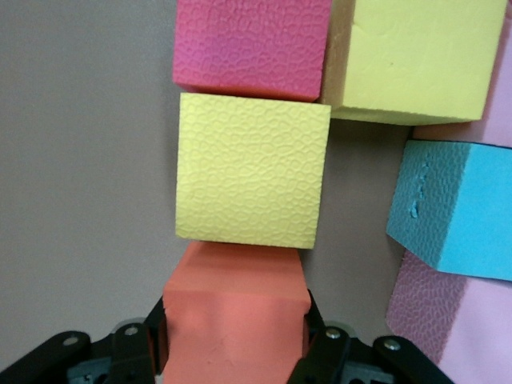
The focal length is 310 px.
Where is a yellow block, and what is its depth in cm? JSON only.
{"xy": [251, 180], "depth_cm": 12.6}
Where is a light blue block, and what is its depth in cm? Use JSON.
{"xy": [456, 208], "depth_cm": 13.5}
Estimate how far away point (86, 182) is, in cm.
19.0
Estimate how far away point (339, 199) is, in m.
0.192
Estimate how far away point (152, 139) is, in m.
0.185
